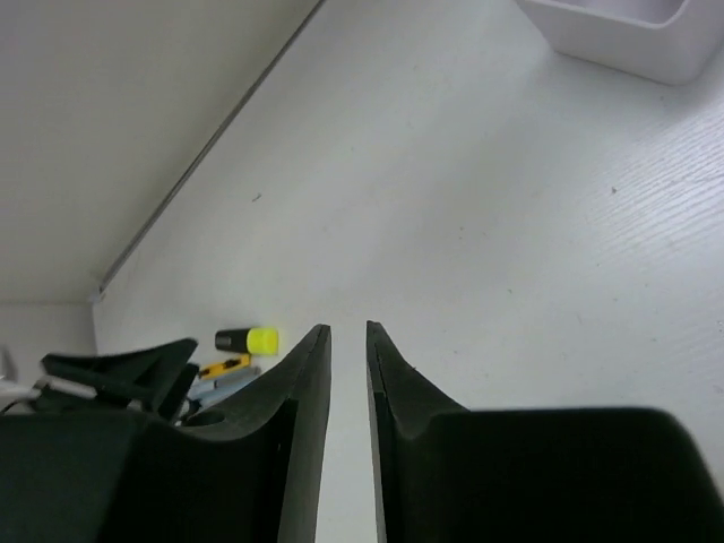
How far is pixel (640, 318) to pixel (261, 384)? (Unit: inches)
Around 9.3 inches.
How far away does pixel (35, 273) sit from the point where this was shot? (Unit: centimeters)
Roughly 70.7 centimeters from the viewpoint.
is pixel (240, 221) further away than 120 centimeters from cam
no
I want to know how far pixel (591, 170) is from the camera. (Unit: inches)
I'd estimate 10.7 inches.
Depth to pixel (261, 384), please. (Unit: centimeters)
Depth: 9.3 centimeters.
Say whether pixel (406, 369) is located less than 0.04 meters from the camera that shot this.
no
